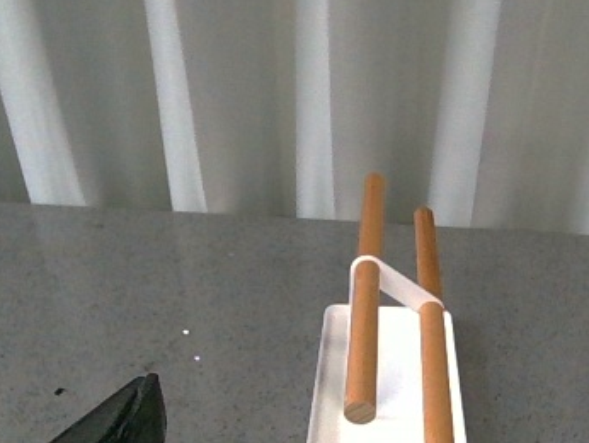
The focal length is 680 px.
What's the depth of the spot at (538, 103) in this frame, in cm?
Approximately 65.9 centimetres.
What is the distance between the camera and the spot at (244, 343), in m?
Approximately 0.544 metres.
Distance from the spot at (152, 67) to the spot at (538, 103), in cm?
Approximately 38.6 centimetres.
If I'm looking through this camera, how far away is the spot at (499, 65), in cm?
Approximately 62.3 centimetres.
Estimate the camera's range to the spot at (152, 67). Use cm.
Approximately 70.5 centimetres.
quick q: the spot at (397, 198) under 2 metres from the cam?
Yes.
